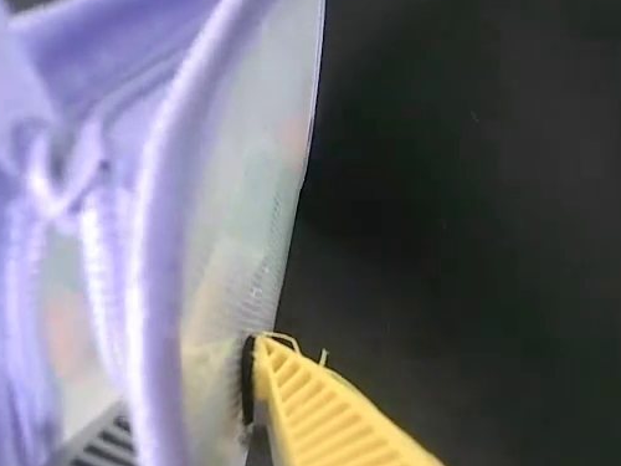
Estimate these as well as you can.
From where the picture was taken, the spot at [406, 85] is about 275 mm away.
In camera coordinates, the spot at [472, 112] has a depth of 260 mm.
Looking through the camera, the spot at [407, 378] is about 247 mm away.
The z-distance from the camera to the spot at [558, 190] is 238 mm.
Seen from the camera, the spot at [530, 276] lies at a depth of 235 mm.
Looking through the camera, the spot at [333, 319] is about 265 mm away.
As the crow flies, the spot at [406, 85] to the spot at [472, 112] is 35 mm.
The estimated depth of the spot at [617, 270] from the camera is 223 mm.
